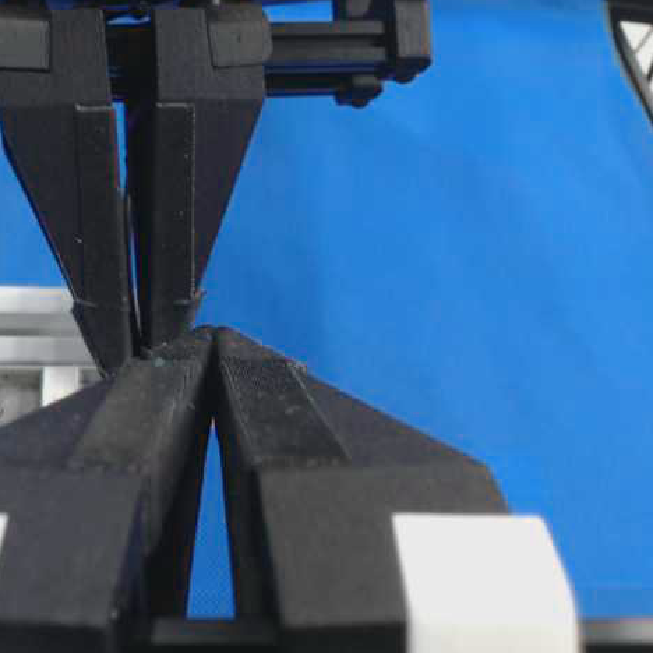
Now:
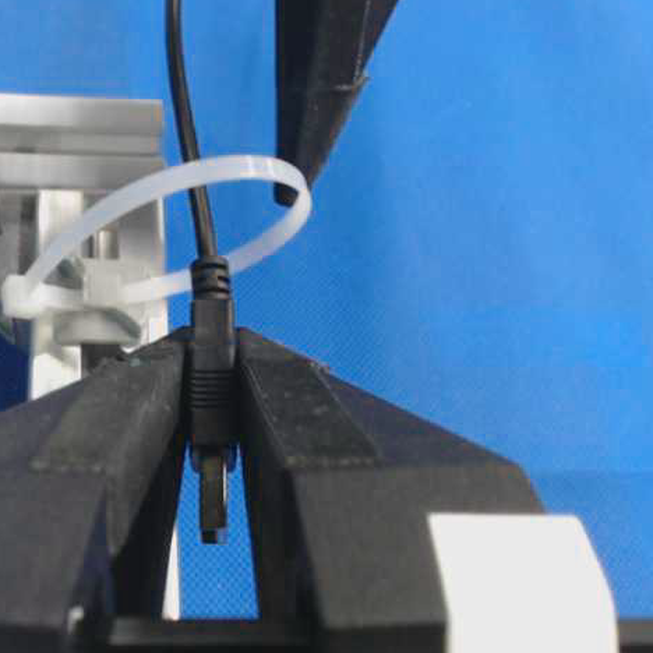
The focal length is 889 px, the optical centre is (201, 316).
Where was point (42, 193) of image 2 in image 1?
[46, 369]
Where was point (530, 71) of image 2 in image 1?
[452, 247]
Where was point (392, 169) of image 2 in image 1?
[335, 335]
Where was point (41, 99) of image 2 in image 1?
[45, 290]
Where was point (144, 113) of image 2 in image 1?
hidden
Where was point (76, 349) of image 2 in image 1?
hidden
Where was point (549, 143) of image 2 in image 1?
[467, 309]
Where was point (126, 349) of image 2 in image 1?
hidden
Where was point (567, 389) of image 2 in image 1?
hidden
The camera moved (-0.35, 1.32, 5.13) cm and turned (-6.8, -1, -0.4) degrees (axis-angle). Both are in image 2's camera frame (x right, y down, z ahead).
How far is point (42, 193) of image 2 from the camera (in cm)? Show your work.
Same point in image 1: (46, 369)
Lens distortion: small
Without the rotation = (46, 369) rotated by (6.8, 1, 0.4) degrees = (62, 262)
Shift in y = 262 - 193 = 69 px
Pixels from centre = 262 - 316 = -54 px
Depth = (focal length × move down - pixels from centre × move ahead) / shift = (889 × 1.32 - (-54) × 5.13) / 69 = (1173.48 - (-277.02)) / 69 = 1450.5 / 69 = 21.0 cm
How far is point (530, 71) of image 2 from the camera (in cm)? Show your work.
Same point in image 1: (452, 247)
Lens distortion: small
Without the rotation = (452, 247) rotated by (6.8, 1, 0.4) degrees = (474, 141)
Shift in y = 141 - 71 = 70 px
Pixels from centre = 141 - 316 = -175 px
Depth = (focal length × move down - pixels from centre × move ahead) / shift = (889 × 1.32 - (-175) × 5.13) / 70 = (1173.48 - (-897.75)) / 70 = 2071.23 / 70 = 29.6 cm
